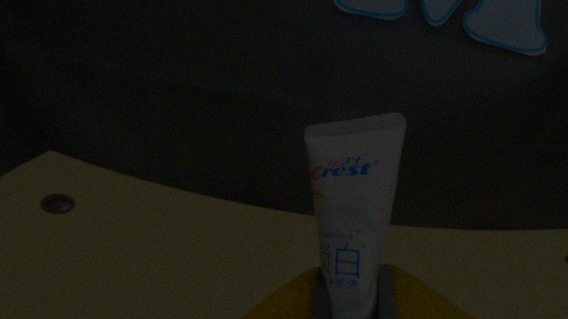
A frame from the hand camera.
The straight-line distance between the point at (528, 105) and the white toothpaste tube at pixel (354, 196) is 729mm.
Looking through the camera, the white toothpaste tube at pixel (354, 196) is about 94mm away.
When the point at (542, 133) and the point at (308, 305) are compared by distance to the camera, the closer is the point at (308, 305).
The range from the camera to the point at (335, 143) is 93mm.
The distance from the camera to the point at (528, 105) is 575mm.
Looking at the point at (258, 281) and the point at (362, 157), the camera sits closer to the point at (362, 157).
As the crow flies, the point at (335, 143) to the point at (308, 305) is 65mm.
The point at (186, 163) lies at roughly 734mm from the camera.
